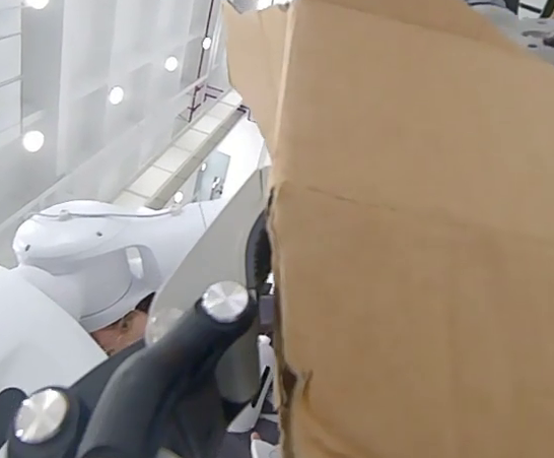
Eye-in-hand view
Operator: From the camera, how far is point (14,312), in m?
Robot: The depth is 0.380 metres.
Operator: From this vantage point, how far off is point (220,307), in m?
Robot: Somewhere near 0.085 metres.
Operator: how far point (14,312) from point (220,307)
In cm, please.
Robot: That's roughly 35.4 centimetres.
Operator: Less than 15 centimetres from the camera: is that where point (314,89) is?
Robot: Yes
